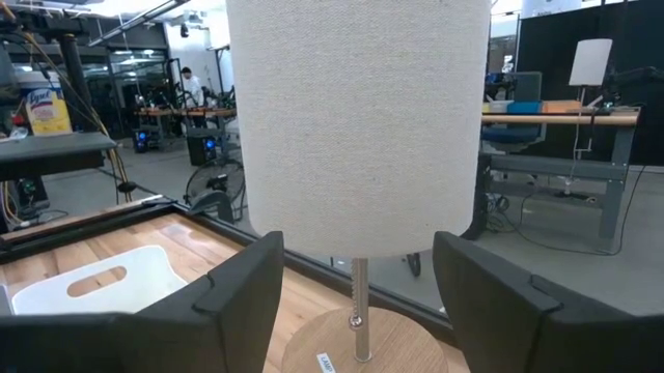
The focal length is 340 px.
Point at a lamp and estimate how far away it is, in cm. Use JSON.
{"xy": [360, 70], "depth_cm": 17.1}
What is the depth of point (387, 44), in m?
0.168
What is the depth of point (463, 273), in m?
0.087
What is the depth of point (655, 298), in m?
1.484
